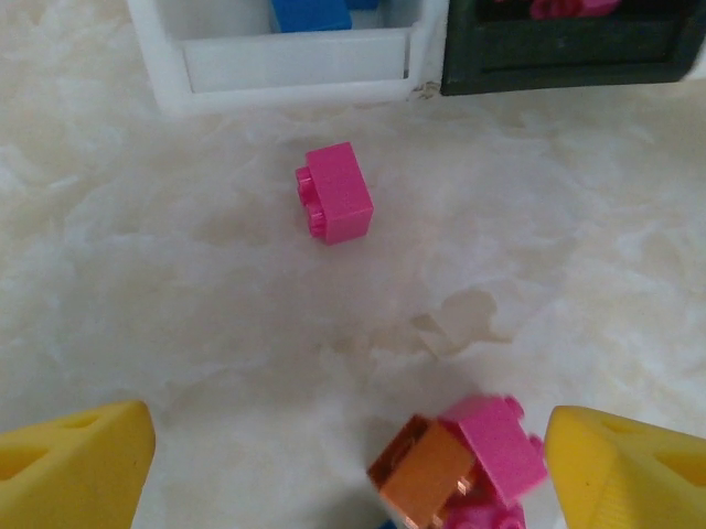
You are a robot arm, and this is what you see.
The horizontal direction the shallow white plastic tray at pixel column 214, row 55 must move in the image to reach the black tray at pixel column 501, row 50 is right.
Horizontal move in the image needed to bring the blue brick at pixel column 314, row 17 to the orange-brown lego at pixel column 423, row 468: right.
For the orange-brown lego at pixel column 423, row 468 versus the black tray at pixel column 501, row 50 in the camera frame, the vertical direction is down.
Looking at the image, the shallow white plastic tray at pixel column 214, row 55 is positioned relative to the orange-brown lego at pixel column 423, row 468 in this vertical direction: up.
Considering only the image's vertical axis, the way the orange-brown lego at pixel column 423, row 468 lies from the blue brick at pixel column 314, row 17 is down.
